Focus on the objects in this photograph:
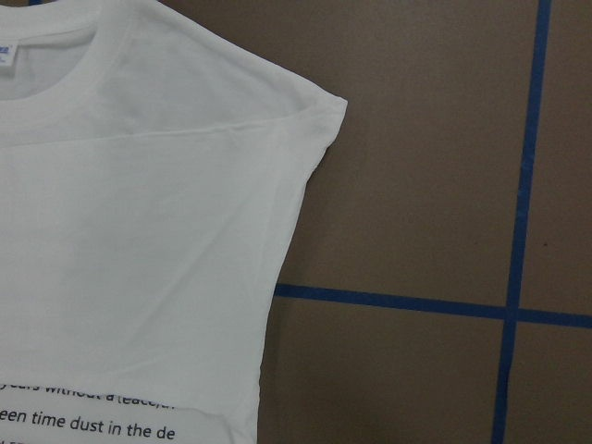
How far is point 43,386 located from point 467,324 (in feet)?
1.079

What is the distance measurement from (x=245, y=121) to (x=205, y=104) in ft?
0.111

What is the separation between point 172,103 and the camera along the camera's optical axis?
1.088 feet

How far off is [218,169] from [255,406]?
7.21 inches

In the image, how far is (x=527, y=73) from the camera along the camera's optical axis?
336mm

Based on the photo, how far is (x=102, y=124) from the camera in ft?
1.084

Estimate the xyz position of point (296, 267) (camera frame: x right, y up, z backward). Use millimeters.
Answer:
(-1, -37, -333)

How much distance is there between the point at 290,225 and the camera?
0.321 metres

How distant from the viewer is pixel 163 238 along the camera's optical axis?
32.7cm

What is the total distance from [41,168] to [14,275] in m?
0.084

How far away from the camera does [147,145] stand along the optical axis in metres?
0.330

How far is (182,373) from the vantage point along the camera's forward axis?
1.064 ft

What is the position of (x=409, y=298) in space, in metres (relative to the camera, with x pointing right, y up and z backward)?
(0.087, -0.061, -0.333)

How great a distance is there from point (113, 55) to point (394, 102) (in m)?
0.222

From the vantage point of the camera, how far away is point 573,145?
1.102ft

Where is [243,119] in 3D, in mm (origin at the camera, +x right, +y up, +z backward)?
(-41, 78, -332)

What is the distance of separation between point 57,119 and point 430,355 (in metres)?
0.342

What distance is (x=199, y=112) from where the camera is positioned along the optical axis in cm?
33.2
